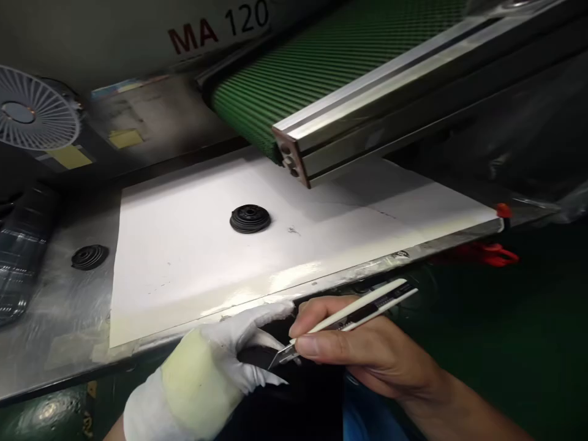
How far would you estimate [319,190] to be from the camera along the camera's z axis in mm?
380

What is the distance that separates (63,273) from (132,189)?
298 mm

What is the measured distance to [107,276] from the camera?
0.818 feet

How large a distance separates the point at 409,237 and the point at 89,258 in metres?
0.515

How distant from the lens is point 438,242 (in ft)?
1.045

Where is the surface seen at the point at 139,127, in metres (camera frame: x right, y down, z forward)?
(-0.374, -0.307, 0.379)

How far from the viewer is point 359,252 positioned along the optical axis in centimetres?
30.1

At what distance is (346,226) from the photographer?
1.080 feet

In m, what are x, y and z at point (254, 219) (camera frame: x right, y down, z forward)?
(-0.064, -0.002, 0.305)

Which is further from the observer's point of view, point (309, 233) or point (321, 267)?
point (309, 233)

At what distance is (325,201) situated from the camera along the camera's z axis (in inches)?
14.30

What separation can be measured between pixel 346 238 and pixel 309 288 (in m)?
0.108

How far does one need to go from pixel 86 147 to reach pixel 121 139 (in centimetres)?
9.8

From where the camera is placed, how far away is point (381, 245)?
31.1cm

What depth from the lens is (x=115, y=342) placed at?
197 mm

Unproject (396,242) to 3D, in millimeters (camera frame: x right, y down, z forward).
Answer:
(129, 39, 314)

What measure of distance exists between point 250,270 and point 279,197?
0.185 metres

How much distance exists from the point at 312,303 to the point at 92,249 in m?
0.387

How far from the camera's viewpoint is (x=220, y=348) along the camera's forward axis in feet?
0.464
